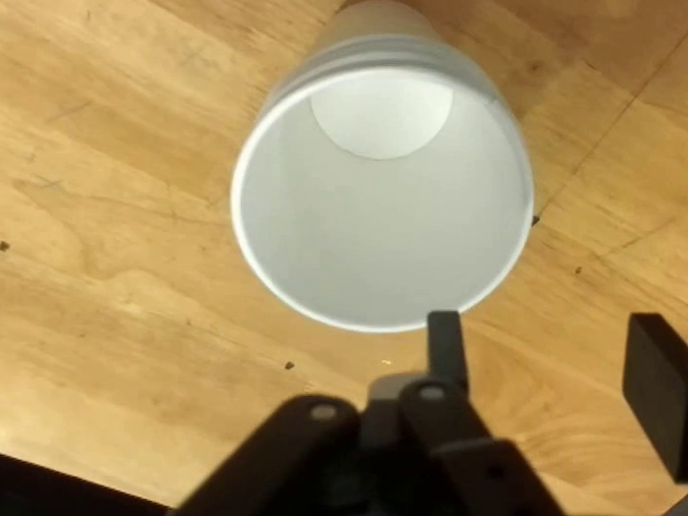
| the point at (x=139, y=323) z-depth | 41.0 cm |
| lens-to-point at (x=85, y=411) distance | 44.6 cm |
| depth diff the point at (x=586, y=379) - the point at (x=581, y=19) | 11.6 cm |
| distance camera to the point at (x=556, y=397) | 43.6 cm |
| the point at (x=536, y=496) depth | 8.9 cm |
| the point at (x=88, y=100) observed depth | 34.0 cm |
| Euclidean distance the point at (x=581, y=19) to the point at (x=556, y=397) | 23.1 cm |
